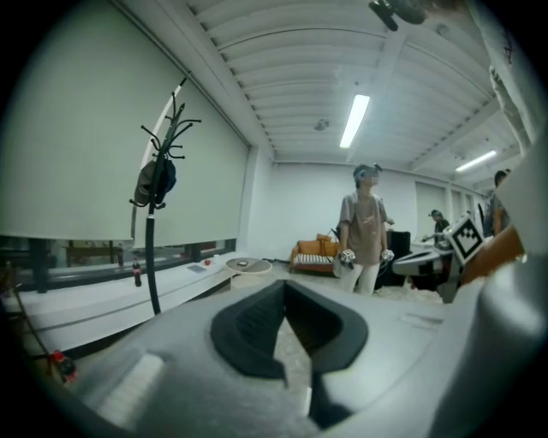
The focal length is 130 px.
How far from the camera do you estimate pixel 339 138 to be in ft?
7.762

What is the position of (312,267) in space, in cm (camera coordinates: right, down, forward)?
(61.1, 106.8, 243.3)

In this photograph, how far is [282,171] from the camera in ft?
11.166

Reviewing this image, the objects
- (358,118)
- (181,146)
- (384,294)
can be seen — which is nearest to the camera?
(181,146)

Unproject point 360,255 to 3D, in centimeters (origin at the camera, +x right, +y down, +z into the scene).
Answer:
(72.5, 38.0, 104.6)

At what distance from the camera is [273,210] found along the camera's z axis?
3338 millimetres

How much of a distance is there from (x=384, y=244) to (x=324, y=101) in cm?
210.1

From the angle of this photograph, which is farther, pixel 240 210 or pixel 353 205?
pixel 240 210

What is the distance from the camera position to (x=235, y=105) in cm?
148.7

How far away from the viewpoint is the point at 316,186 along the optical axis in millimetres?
3182

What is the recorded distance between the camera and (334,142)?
8.357 feet

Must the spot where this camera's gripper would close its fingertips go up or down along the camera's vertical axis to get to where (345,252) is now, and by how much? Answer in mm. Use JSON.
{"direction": "down", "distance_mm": 280}

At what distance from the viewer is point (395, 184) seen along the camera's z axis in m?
2.740

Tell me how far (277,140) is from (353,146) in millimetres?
1645

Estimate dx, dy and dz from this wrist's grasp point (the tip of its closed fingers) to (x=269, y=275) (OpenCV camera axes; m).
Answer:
(-0.244, 1.145, 2.271)

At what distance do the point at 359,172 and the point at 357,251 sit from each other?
756mm

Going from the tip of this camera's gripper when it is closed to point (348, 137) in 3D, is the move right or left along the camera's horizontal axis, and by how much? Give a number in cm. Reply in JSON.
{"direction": "right", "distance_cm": 109.3}

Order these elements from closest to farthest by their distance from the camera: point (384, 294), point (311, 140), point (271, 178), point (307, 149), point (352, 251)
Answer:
point (352, 251)
point (384, 294)
point (311, 140)
point (307, 149)
point (271, 178)

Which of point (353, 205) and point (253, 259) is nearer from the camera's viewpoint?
point (353, 205)

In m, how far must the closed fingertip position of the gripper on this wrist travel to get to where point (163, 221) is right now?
1.462

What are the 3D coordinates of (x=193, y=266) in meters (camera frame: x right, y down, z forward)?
(-1.082, 0.653, 1.360)

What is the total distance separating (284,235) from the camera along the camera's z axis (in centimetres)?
322.9

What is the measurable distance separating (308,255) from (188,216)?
2.376 m

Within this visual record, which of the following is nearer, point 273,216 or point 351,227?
point 351,227

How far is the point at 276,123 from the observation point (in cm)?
219.2

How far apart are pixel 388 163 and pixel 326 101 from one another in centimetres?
244.1

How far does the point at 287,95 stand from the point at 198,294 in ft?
9.584
